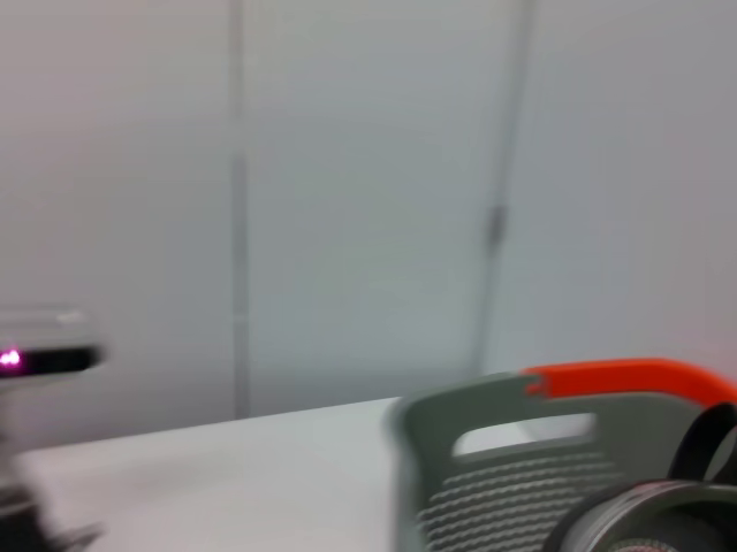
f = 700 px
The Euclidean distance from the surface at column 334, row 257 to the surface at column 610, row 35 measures 37 centimetres.
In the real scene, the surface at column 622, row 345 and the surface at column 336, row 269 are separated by 32 centimetres, point to point.
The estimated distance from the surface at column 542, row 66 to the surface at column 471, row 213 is 18 centimetres.
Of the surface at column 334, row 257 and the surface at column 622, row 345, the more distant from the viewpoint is the surface at column 334, row 257.
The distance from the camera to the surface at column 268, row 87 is 72 centimetres.
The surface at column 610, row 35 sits 63 centimetres from the camera.
